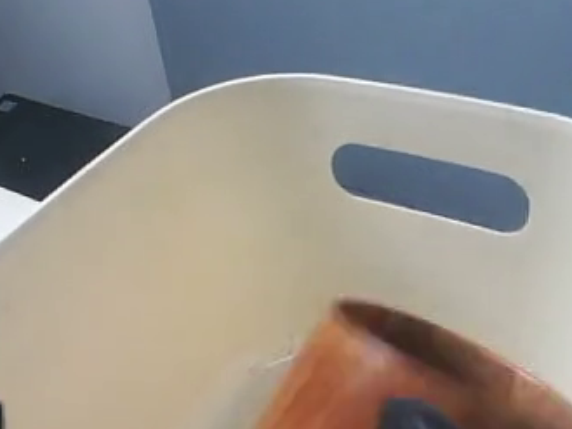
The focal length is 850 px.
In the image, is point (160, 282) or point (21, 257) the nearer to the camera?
point (21, 257)

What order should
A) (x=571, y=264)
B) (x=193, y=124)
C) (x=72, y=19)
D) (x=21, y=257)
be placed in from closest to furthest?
(x=21, y=257), (x=571, y=264), (x=193, y=124), (x=72, y=19)

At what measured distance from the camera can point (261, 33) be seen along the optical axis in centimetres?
80.4

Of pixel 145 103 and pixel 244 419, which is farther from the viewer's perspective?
pixel 145 103

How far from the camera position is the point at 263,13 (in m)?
0.79

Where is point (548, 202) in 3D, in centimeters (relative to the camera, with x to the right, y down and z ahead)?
(8.9, -0.4, 30.6)

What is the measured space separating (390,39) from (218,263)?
0.41 metres

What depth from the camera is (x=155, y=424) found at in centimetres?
35.9

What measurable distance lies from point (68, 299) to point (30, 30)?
0.85m

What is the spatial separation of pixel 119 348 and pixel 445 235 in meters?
0.13

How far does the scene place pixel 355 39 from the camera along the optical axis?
744mm

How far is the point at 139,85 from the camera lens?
998 mm

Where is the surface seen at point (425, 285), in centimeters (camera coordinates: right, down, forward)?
(5.6, 2.9, 35.9)

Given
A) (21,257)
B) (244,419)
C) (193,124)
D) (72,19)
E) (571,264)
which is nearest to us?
(21,257)

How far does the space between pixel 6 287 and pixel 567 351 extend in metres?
0.20

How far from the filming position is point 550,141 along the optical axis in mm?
297

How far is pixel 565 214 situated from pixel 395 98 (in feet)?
0.24

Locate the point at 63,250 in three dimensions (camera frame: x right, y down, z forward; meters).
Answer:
(-0.078, 0.013, 0.294)

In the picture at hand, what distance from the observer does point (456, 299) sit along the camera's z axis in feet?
1.16

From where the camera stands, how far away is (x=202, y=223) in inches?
13.93

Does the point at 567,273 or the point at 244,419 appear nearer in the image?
the point at 567,273

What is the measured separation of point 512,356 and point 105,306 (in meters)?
0.16

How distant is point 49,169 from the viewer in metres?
1.01
